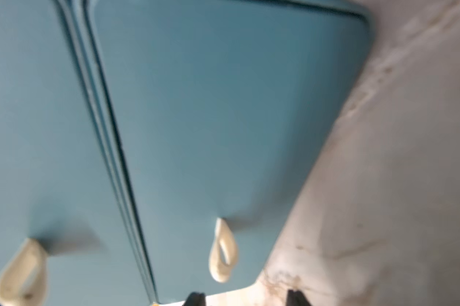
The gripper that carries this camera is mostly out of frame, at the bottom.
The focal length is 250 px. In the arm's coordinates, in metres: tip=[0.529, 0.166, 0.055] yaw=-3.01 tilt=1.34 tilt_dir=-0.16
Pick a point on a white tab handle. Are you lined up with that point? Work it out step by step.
White tab handle: at (21, 281)
Spot straight below the gripper: (325, 290)
Offset right in the picture ≈ -0.012 m
Offset up in the picture ≈ 0.013 m
Picture right, in the arm's axes = (cos(yaw), sin(yaw)) = (cos(-3.01), sin(-3.01)) = (-0.991, -0.131)
Picture up, in the arm's axes = (-sin(yaw), cos(yaw)) = (0.131, -0.991)
Move = offset right × picture right + offset up × picture up = -0.012 × (-0.991, -0.131) + 0.013 × (0.131, -0.991) = (0.014, -0.011) m
New position = tip + move = (0.529, 0.166) + (0.014, -0.011) = (0.543, 0.155) m
Distance to move = √(0.014² + (-0.011)²) = 0.018 m
Lined up (within 0.02 m)? 0.018 < 0.02, so yes
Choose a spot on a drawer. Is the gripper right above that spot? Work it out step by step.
Drawer: at (228, 49)
Spot straight below the gripper: (325, 290)
Offset right in the picture ≈ 0.019 m, after correcting for the viewing angle (in raw pixels, the point is left of the landing spot)
Offset up in the picture ≈ 0.082 m
Picture right, in the arm's axes = (cos(yaw), sin(yaw)) = (cos(-3.01), sin(-3.01)) = (-0.991, -0.131)
Picture up, in the arm's axes = (-sin(yaw), cos(yaw)) = (0.131, -0.991)
Move = offset right × picture right + offset up × picture up = 0.019 × (-0.991, -0.131) + 0.082 × (0.131, -0.991) = (-0.008, -0.084) m
New position = tip + move = (0.529, 0.166) + (-0.008, -0.084) = (0.521, 0.082) m
Distance to move = √((-0.008)² + (-0.084)²) = 0.084 m
Lined up (within 0.02 m)? 0.084 ≥ 0.02, so no
